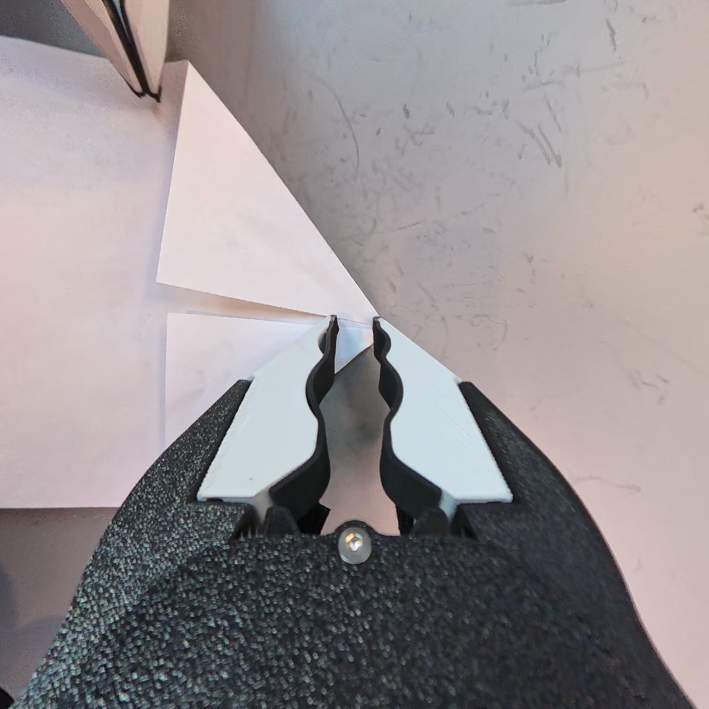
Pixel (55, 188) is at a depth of 14.7cm.
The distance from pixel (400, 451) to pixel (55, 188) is 20.5cm.
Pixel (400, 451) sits 7.3cm from the camera.
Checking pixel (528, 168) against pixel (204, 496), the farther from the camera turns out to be pixel (528, 168).
